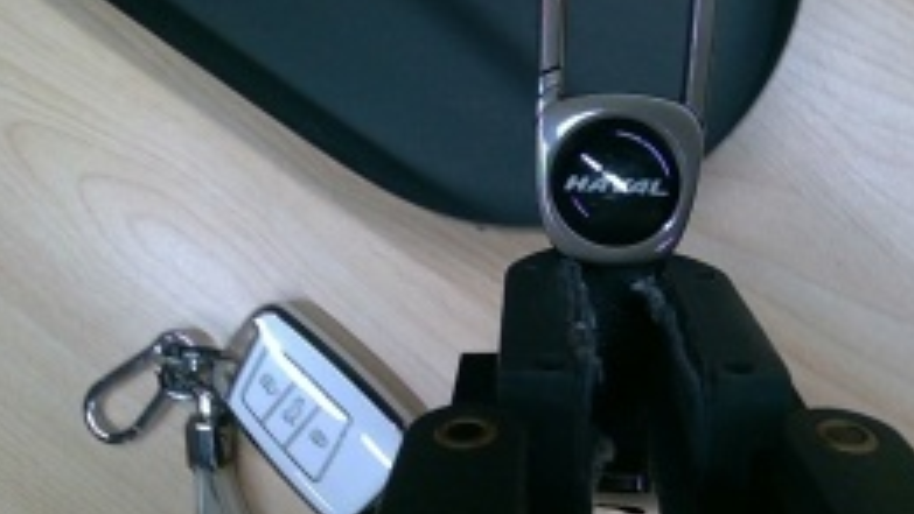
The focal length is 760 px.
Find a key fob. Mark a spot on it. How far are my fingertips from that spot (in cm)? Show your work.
Where the fingertips would meet: pixel (608, 348), depth ≈ 11.2 cm
Key fob: pixel (320, 417), depth ≈ 22.3 cm
Forward = object depth - fingertip depth = 22.3 - 11.2 = 11.1 cm
Right of the fingertips ≈ -7.5 cm
Down from the fingertips ≈ 2.9 cm
Total distance = √(forward² + right² + down²) = √(11.1² + (-7.5)² + 2.9²) = 13.7 cm
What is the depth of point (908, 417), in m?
0.23
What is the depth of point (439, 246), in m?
0.24
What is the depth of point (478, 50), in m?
0.23
